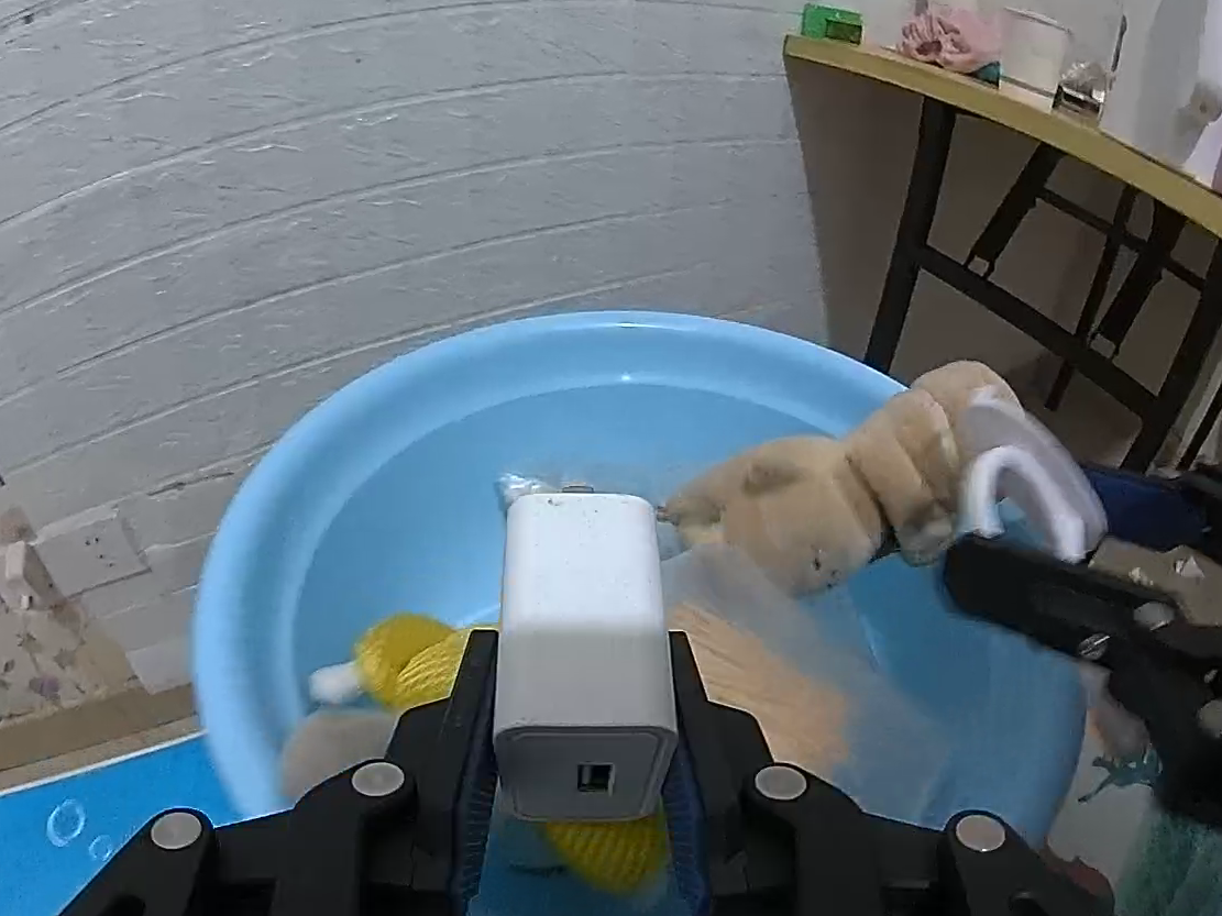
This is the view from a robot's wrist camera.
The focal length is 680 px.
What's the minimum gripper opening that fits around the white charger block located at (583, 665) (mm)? 24 mm
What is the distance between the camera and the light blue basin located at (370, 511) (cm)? 23.1 cm
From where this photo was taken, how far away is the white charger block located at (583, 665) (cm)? 9.1 cm
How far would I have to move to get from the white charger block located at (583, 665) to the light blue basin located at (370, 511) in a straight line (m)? 0.158 m
